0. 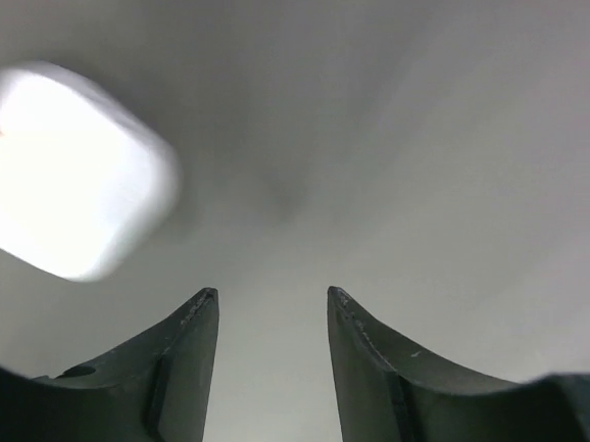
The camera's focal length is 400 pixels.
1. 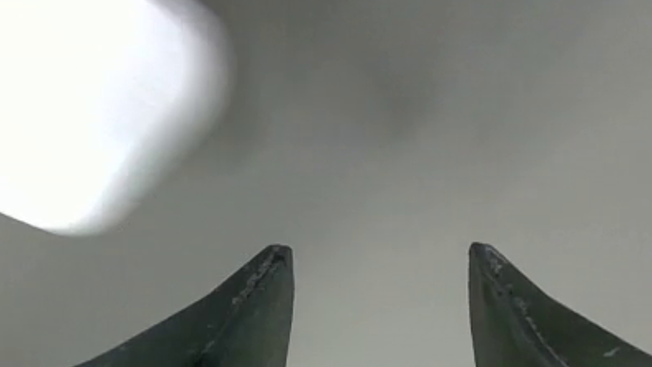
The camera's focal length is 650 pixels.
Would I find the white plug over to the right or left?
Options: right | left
left
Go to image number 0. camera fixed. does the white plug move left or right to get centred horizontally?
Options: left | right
right
